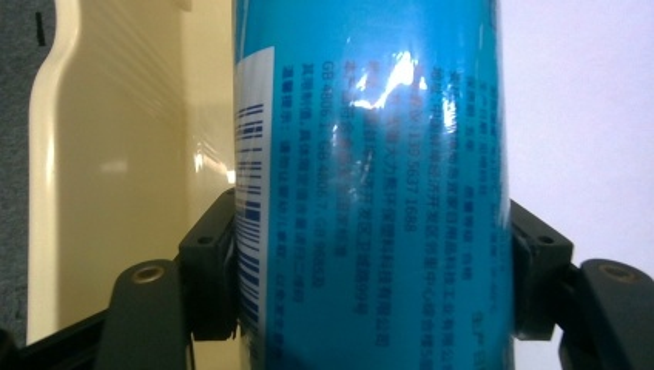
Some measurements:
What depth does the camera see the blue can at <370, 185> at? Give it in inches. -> 2.2in.
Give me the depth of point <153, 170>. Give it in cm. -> 22.9cm.
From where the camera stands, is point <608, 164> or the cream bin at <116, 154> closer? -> The cream bin at <116, 154>.
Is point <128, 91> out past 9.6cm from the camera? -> Yes.
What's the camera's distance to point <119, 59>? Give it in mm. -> 194mm.
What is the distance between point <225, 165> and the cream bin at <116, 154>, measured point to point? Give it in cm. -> 10.0cm.
